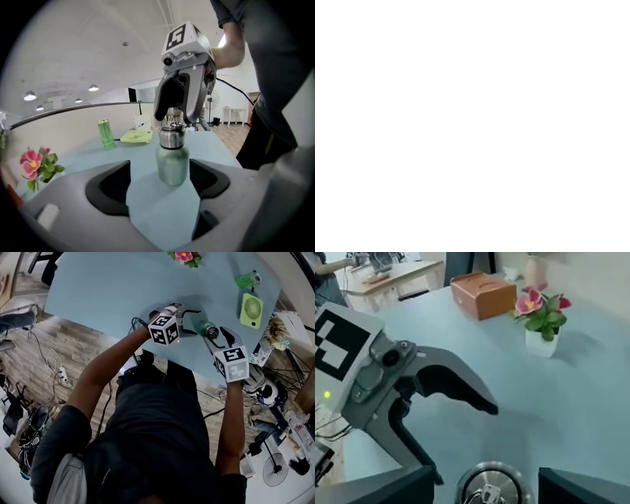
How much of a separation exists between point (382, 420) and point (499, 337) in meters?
0.395

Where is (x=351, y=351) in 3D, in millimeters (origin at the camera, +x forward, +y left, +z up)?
(140, 107, 24)

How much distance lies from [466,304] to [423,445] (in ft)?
1.616

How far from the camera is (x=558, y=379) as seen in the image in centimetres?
35.1

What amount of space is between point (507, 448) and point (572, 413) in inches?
5.38

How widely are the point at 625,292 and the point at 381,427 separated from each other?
720 millimetres

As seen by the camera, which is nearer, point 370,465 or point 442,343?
point 370,465

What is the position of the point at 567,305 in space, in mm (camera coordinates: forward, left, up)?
(308, -187, 145)

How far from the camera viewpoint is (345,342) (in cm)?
13.9

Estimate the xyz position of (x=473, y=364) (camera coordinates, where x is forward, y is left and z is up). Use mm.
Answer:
(418, -3, 32)

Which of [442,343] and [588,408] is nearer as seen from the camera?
[588,408]

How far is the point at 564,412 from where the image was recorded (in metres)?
0.295

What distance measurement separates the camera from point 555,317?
306 millimetres

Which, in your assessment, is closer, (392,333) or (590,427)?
(590,427)

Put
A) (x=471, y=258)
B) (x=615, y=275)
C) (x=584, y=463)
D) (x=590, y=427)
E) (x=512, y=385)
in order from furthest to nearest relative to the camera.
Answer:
(x=471, y=258) → (x=615, y=275) → (x=512, y=385) → (x=590, y=427) → (x=584, y=463)

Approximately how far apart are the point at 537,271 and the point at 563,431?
0.698 meters

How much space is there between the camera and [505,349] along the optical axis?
1.455 feet

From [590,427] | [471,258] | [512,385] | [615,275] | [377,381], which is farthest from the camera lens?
[471,258]

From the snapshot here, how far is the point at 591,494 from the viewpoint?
0.048 metres

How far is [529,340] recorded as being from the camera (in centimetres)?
38.4

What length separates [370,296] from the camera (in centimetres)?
127.8

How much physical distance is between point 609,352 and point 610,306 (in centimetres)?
25.6

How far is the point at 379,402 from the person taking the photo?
16.2 cm
